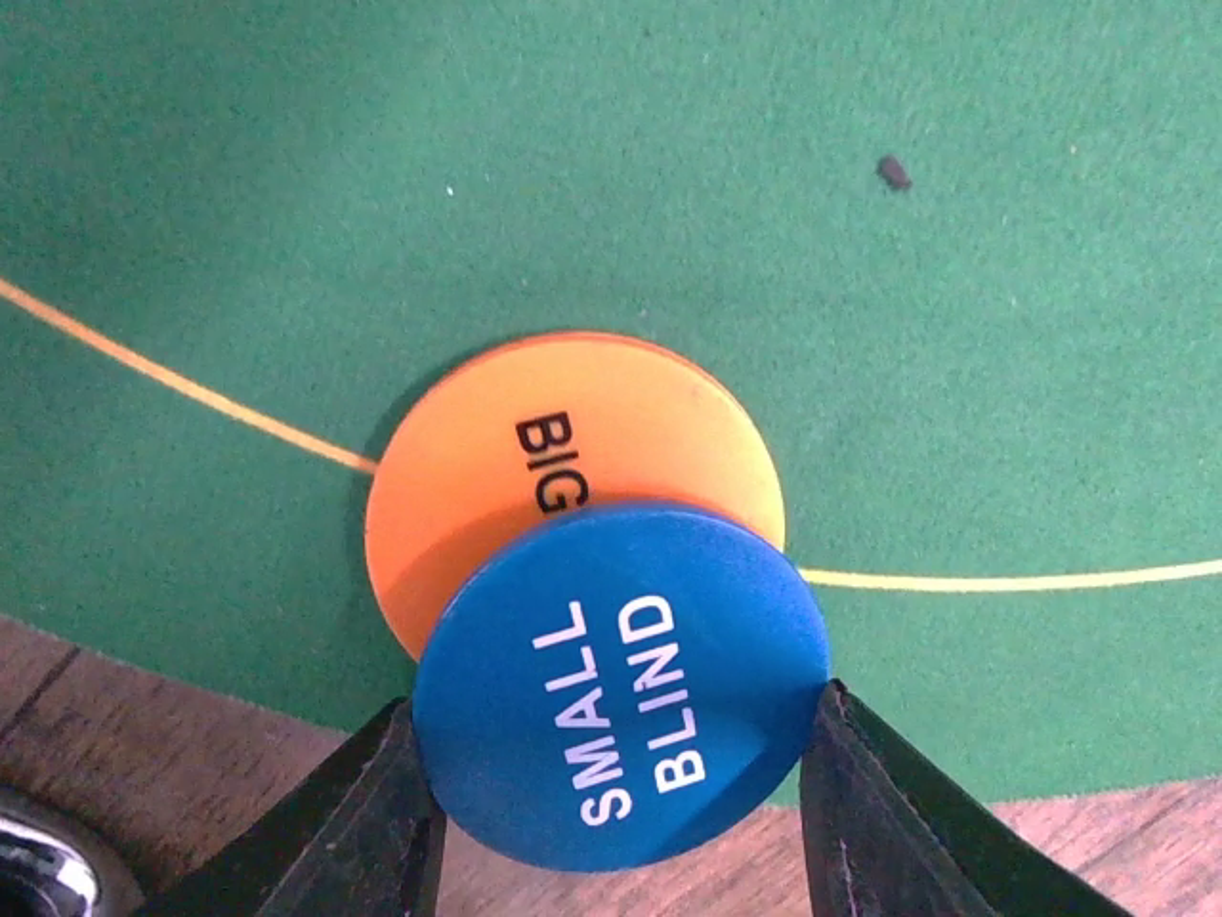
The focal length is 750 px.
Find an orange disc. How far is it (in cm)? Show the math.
Pixel: (562, 421)
Edge pixels: (365, 530), (745, 414)
Apparent size = √((745 - 365)² + (530 - 414)²) = 397 px
True size ≈ 4.5 cm
Depth = focal length × true size / apparent size = 750 × 4.5 / 397 = 8.5 cm
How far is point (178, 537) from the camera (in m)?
0.09
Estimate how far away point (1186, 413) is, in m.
0.09
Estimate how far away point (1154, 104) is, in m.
0.08
